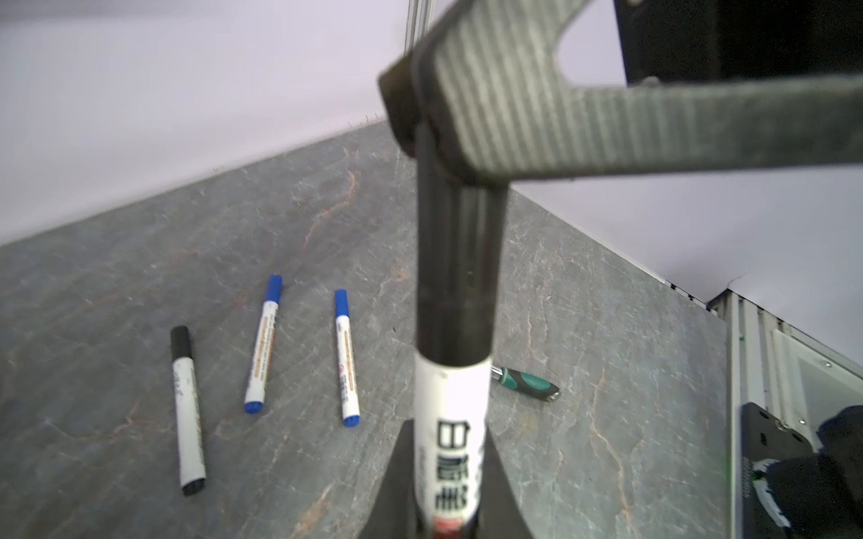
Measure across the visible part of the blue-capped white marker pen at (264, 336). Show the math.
Real span ≈ 13.6 cm
Opposite edges: (252, 413), (274, 275)
Span in pixels = sqrt((274 - 252)^2 + (413 - 275)^2) = 140 px
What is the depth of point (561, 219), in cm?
55.0
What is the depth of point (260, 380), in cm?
26.8
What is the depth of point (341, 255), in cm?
39.3
